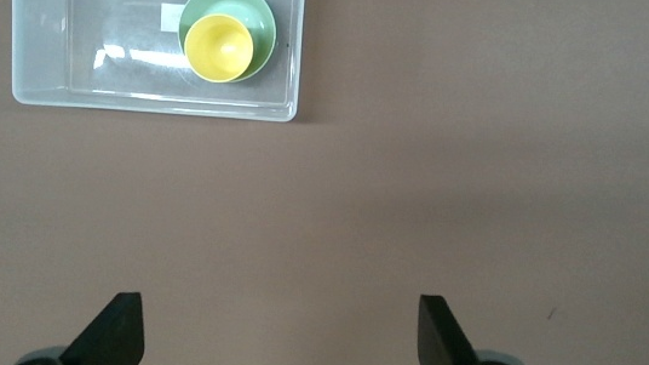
left/right shift for the cup (mm):
left 99
the cup vertical alignment error from the gripper's centerline, hand camera (mm):
up 143
fingertip approach distance the cup (mm):
413
